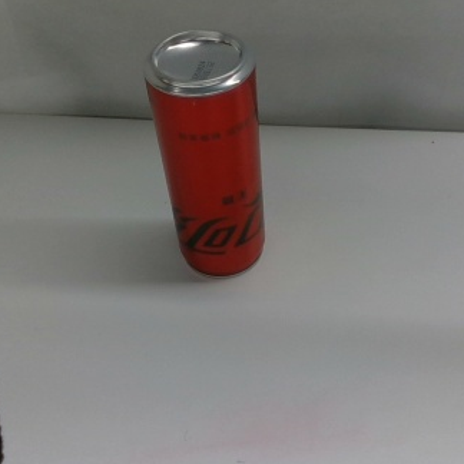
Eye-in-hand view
how far do the fingers have to go forward to get to the red can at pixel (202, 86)
A) 22.1 cm B) 72.3 cm C) 12.2 cm D) 40.0 cm
A
How far is the red can displaced sideways from the gripper fingers?
A) 2.7 cm to the right B) 2.7 cm to the left
B
What vertical jog, in the gripper's frame, puts the fingertips in line with the red can?
A) 2.9 cm up B) 2.9 cm down
A
